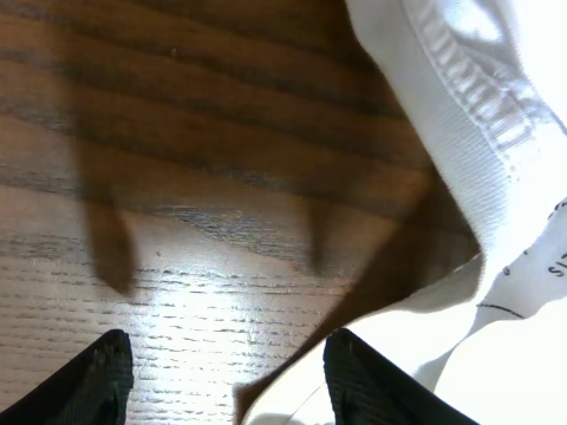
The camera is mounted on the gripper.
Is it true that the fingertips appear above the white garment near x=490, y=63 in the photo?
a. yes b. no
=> b
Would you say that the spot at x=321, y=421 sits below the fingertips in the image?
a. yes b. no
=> a
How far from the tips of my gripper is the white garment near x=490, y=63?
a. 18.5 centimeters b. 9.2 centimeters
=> b
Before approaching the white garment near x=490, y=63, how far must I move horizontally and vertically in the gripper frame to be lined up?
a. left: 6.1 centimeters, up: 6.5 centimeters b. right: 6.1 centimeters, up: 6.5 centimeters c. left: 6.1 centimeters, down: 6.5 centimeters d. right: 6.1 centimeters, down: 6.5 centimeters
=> b
